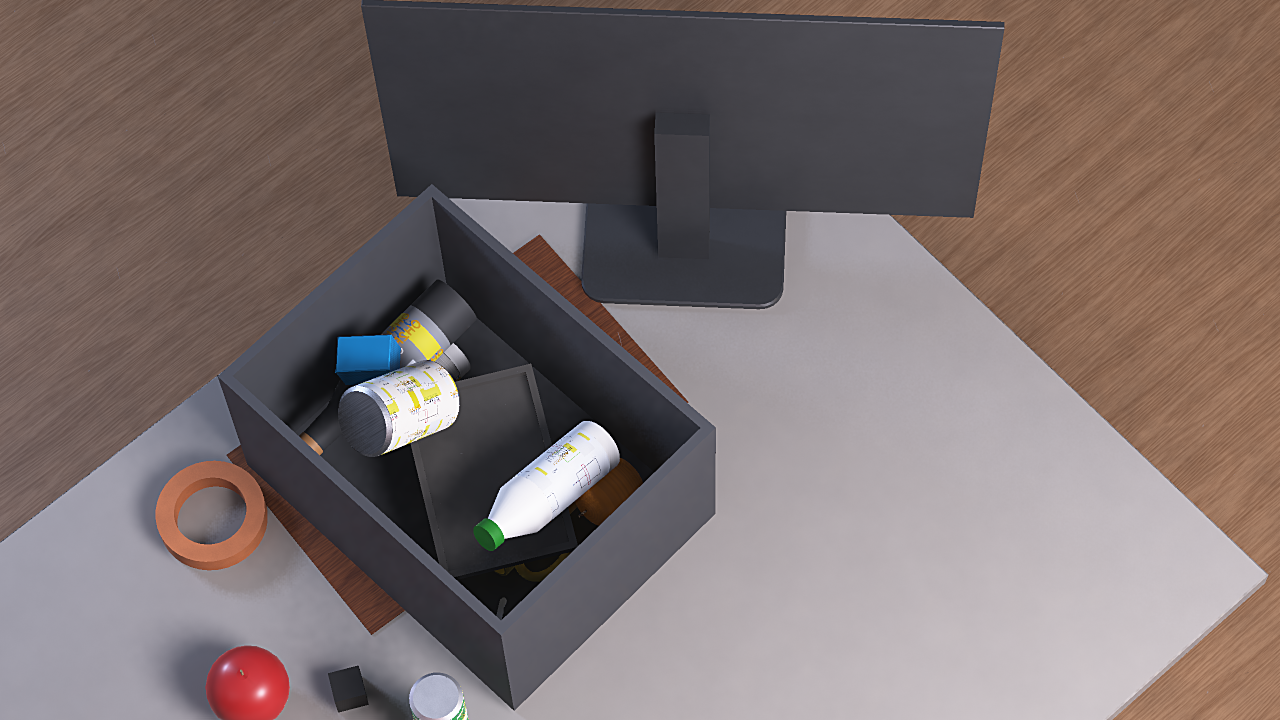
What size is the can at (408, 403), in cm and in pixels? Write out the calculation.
Actual size ≈ 12.6 cm
Opposite edges: (341, 430), (455, 385)
Size in the image = √((455 − 341)² + (430 − 385)²) = 123 px
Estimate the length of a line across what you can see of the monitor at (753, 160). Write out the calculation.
Actual size ≈ 61.7 cm
Opposite edges: (388, 148), (980, 168)
Size in the image = √((980 − 388)² + (168 − 148)²) = 592 px
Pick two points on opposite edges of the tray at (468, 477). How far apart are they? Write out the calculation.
Actual size ≈ 11.5 cm
Opposite edges: (422, 489), (531, 462)
Size in the image = √((531 − 422)² + (489 − 462)²) = 112 px
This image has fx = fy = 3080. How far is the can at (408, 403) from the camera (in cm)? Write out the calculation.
Depth = focal length × actual size / size in the image = 3080 × 12.6 / 123 = 315.5 cm
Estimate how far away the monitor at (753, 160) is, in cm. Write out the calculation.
Depth = focal length × actual size / size in the image = 3080 × 61.7 / 592 = 321.0 cm
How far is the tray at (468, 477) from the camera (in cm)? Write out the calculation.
Depth = focal length × actual size / size in the image = 3080 × 11.5 / 112 = 316.2 cm
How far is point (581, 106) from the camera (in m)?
3.123
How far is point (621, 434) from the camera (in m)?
3.245
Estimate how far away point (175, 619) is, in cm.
319.8
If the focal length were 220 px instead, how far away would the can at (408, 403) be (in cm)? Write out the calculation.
Depth = focal length × actual size / size in the image = 220 × 12.6 / 123 = 22.5 cm
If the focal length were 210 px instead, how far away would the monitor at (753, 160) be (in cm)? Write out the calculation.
Depth = focal length × actual size / size in the image = 210 × 61.7 / 592 = 21.9 cm
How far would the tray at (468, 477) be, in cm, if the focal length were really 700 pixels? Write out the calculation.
Depth = focal length × actual size / size in the image = 700 × 11.5 / 112 = 71.9 cm
